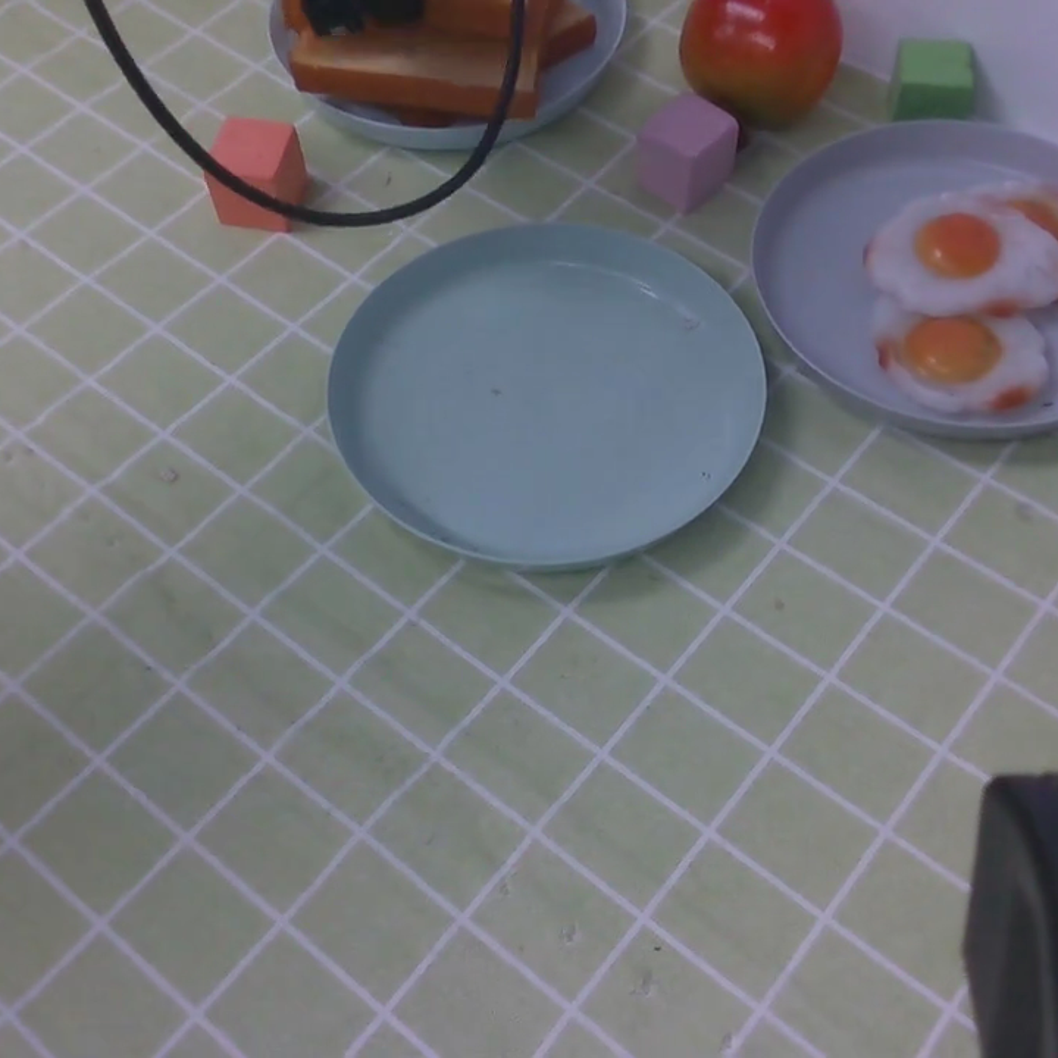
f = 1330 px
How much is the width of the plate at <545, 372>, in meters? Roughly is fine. 0.19 meters
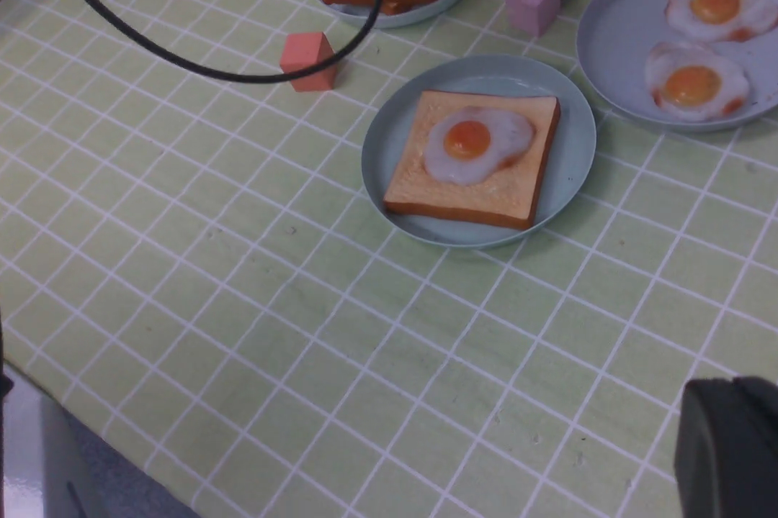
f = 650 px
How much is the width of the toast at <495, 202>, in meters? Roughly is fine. 0.11 meters
